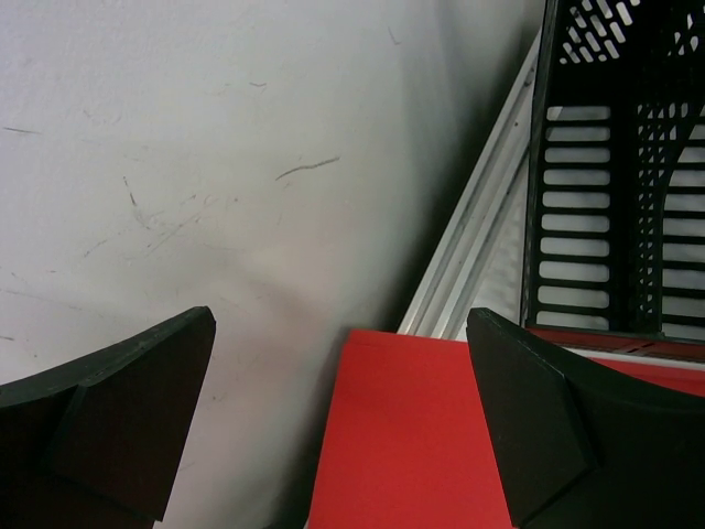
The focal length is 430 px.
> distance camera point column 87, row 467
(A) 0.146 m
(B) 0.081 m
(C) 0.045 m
(B)
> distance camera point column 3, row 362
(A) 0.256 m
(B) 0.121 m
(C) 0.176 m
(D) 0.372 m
(C)
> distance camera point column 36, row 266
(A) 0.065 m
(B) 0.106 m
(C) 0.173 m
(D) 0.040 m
(C)
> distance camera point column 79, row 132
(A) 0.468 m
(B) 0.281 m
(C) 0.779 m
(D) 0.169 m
(D)
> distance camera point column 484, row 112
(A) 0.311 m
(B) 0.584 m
(B)
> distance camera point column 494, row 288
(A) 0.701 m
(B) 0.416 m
(B)
